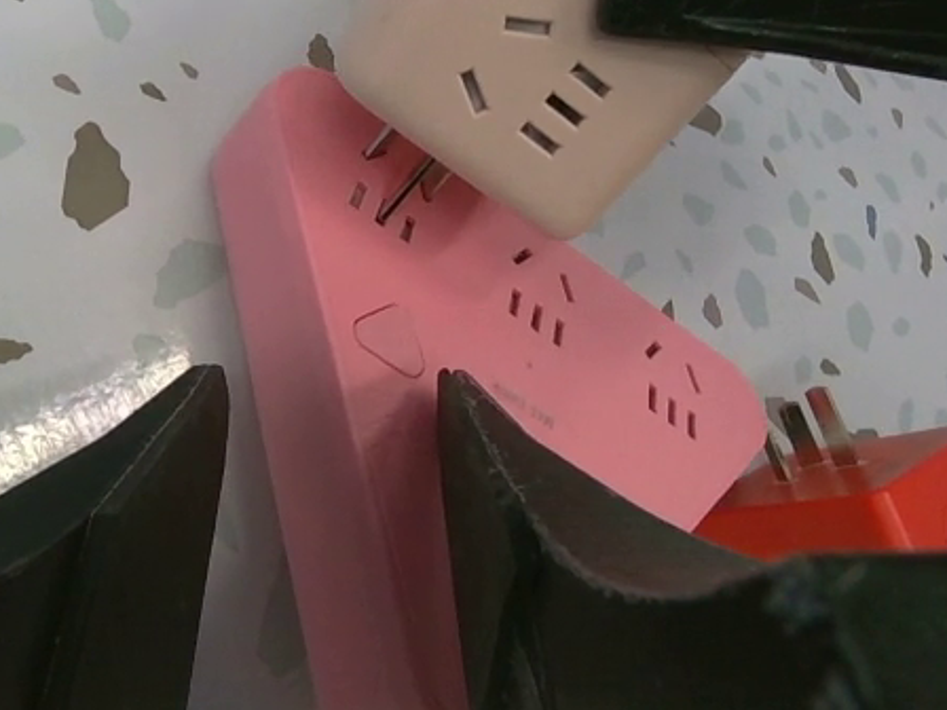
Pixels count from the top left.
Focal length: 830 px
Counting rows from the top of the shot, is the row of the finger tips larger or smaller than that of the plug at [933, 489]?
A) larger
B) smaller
B
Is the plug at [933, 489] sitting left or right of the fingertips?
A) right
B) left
A
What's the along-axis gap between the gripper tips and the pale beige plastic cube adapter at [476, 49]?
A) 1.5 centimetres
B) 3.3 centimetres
B
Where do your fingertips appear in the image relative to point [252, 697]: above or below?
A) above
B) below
A
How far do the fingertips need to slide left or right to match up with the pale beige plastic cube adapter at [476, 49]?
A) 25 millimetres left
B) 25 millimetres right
B
